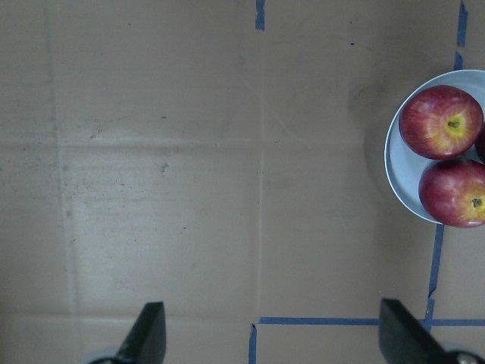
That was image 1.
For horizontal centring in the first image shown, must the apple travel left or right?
left

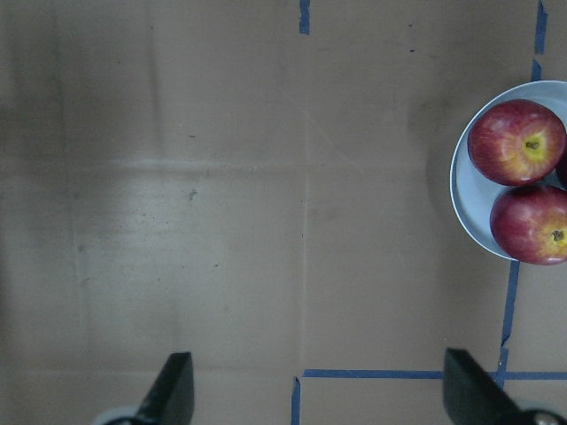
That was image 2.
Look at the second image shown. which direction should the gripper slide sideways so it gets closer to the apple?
right

